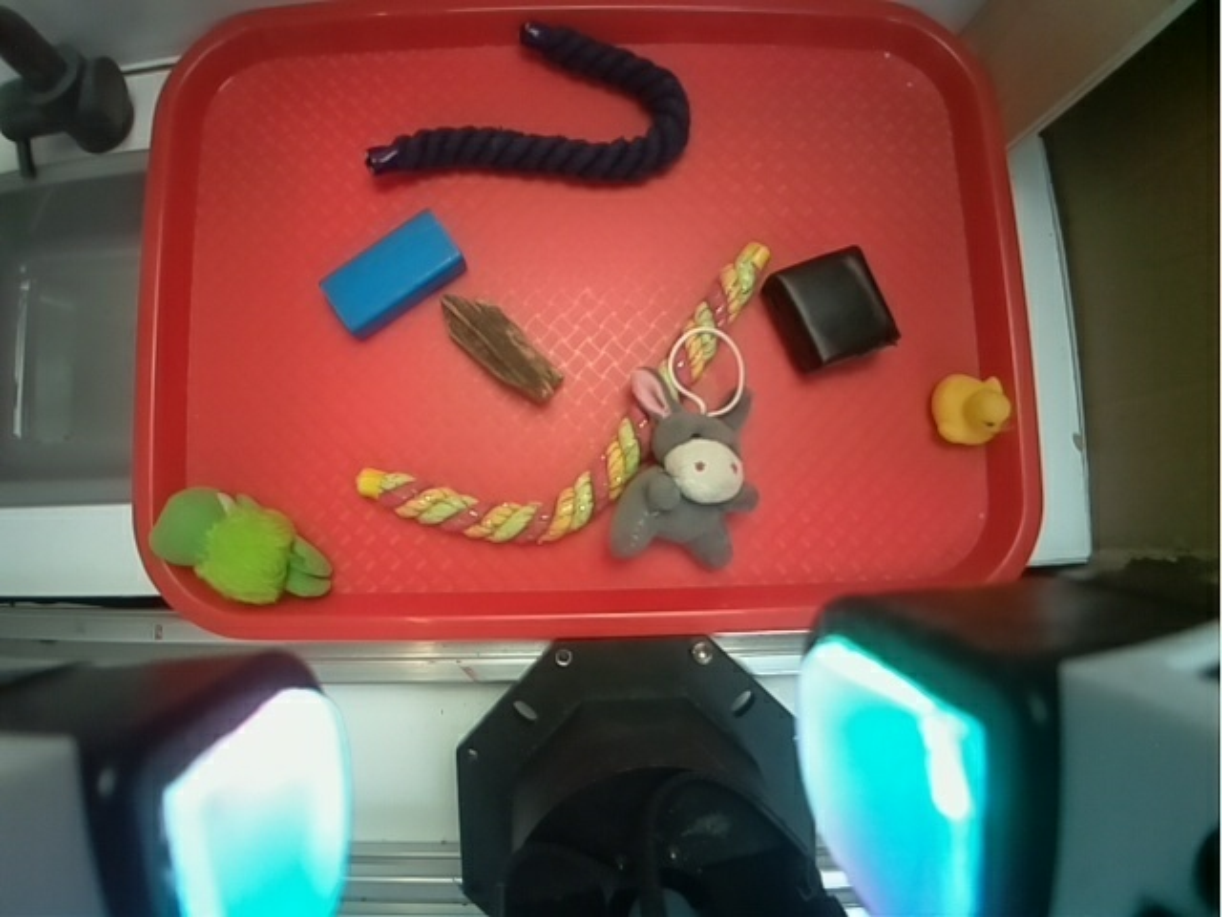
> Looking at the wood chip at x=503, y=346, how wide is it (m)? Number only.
0.025
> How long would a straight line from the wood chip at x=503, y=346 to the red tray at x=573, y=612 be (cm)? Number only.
12.0
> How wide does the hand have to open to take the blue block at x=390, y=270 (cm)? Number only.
3.1
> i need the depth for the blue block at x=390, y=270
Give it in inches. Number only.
11.0
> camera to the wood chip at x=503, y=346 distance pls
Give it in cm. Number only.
27.7
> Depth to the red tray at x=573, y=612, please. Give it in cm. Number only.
27.3
